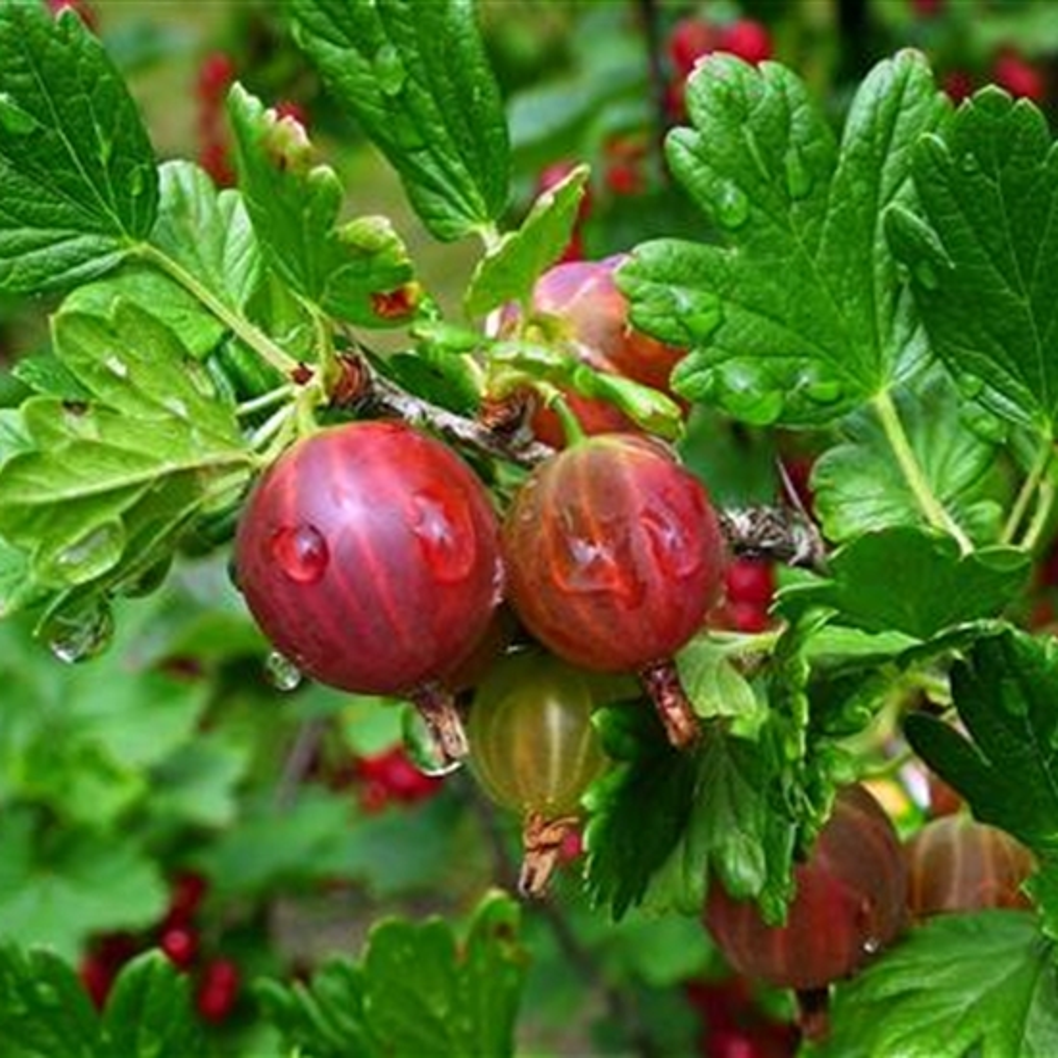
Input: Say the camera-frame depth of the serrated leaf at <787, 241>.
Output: 29.5 centimetres
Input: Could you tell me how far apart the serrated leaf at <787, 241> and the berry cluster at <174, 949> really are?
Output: 27.2 centimetres
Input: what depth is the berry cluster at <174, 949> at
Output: 54.4 centimetres
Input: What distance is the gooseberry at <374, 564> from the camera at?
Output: 26.4 centimetres
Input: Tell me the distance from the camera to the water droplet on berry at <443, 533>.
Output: 26.5 centimetres
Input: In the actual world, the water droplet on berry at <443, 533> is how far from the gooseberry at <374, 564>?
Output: 0.6 centimetres
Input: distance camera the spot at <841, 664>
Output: 28.5 centimetres
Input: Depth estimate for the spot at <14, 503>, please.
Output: 26.2 centimetres
